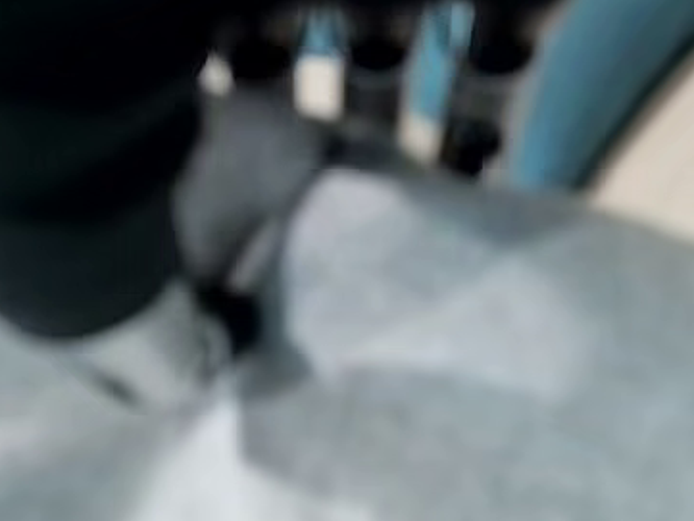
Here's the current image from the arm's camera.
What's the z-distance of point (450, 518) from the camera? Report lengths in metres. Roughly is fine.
0.09 m
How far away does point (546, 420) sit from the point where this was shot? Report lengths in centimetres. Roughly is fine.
10 cm
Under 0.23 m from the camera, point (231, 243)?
Yep
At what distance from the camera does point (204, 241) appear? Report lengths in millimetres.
115 mm
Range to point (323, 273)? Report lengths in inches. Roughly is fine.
4 in
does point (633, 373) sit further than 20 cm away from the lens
Nope
